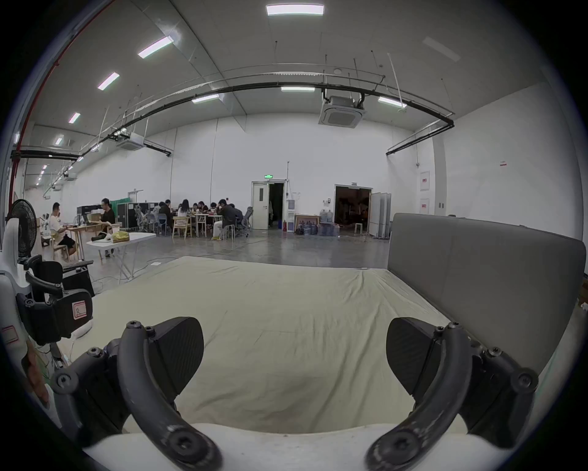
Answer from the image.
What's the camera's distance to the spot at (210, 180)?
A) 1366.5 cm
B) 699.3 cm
B)
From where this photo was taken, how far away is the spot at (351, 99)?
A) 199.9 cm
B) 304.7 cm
B)
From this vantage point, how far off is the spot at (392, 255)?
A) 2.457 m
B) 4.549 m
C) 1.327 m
C)
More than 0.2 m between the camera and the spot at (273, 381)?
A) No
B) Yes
B)
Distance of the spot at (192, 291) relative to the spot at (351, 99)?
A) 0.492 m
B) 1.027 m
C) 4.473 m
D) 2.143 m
C)
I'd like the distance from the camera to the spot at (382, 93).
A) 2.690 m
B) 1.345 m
A)
